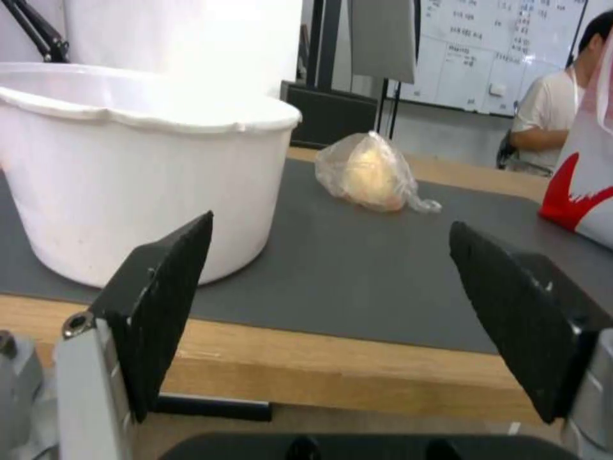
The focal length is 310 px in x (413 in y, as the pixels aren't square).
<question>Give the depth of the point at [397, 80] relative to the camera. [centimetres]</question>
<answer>180.8 cm</answer>
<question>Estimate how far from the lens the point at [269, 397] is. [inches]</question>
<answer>8.1 in</answer>
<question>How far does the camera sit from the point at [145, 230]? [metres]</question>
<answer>0.198 m</answer>
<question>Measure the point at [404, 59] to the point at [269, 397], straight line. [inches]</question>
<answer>69.9 in</answer>
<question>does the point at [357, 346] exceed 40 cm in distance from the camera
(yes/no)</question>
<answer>No</answer>
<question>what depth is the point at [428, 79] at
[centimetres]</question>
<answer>275.1 cm</answer>
